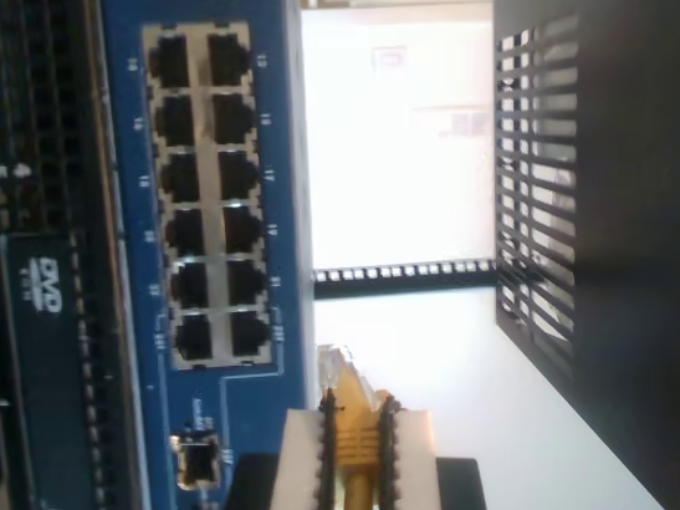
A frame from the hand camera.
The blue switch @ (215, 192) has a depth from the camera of 19.5 cm.
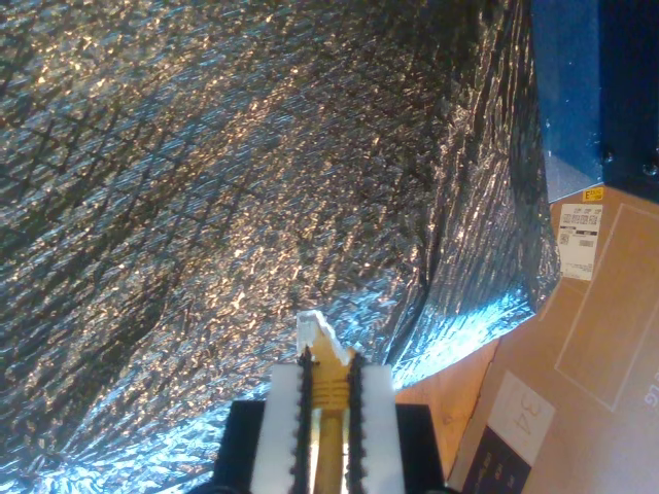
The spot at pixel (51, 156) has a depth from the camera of 22.6 cm.
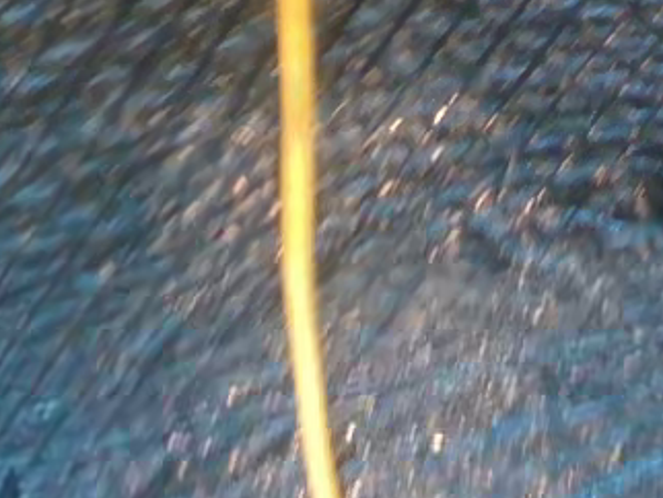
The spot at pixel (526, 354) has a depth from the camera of 26.4 cm.
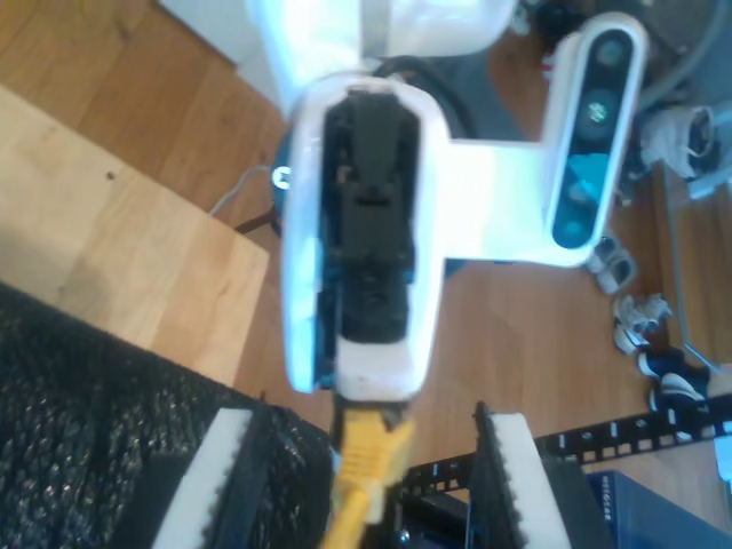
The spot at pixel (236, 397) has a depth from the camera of 55.5 cm.
